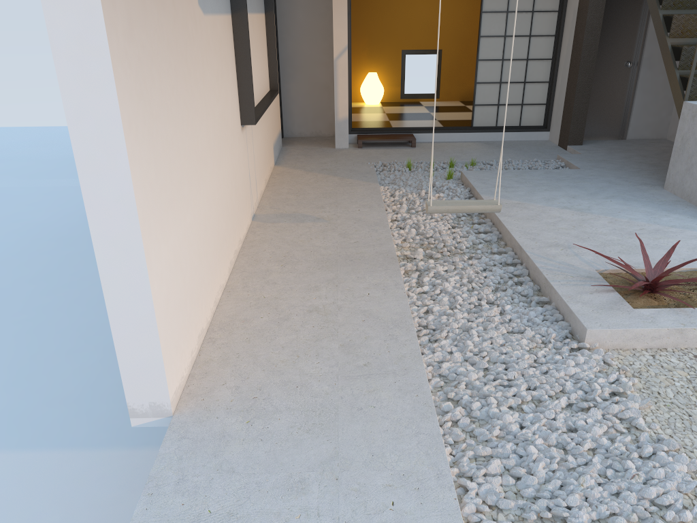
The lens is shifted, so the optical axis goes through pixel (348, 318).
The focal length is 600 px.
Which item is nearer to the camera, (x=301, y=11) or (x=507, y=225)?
(x=507, y=225)

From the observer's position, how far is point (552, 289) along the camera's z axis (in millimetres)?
3446

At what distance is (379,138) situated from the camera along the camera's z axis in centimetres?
732

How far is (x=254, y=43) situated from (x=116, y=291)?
352 cm

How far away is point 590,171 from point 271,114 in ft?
10.7

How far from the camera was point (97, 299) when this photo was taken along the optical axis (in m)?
5.14

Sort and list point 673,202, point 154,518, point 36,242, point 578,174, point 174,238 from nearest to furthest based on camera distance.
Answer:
point 154,518, point 174,238, point 673,202, point 578,174, point 36,242

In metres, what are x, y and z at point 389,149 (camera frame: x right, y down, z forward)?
(0.50, -2.03, 7.22)

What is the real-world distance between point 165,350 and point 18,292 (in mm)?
3645

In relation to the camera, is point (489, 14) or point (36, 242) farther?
point (489, 14)

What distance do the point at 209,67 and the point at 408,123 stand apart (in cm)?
520

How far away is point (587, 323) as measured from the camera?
302 cm

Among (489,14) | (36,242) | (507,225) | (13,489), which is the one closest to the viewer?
(13,489)

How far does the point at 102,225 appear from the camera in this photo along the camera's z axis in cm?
209

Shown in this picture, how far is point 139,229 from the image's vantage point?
2105 mm

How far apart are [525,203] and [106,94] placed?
374 cm

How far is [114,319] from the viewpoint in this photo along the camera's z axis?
2.26 meters

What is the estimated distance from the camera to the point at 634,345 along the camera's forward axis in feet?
9.88

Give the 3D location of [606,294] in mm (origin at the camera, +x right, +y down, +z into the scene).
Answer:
(1427, -132, 3330)

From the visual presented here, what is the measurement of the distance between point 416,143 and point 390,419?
578 cm

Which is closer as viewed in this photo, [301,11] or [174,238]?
[174,238]

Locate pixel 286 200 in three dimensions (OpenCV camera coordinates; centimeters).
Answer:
(-55, -104, 529)

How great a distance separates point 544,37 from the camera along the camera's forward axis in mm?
7213
